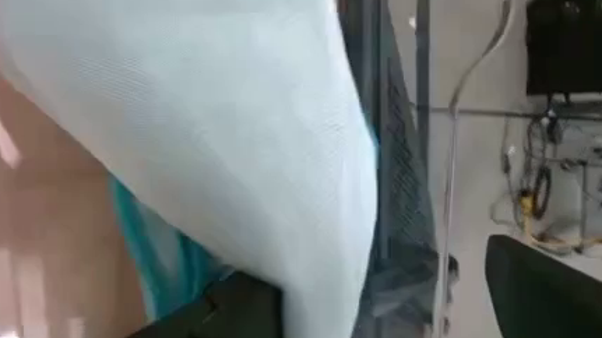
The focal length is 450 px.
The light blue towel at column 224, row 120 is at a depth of 97 millimetres.
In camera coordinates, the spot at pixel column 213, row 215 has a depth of 101 millimetres.
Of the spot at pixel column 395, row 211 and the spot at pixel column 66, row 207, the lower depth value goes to the spot at pixel column 66, row 207.
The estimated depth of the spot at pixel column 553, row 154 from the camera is 2211 millimetres.
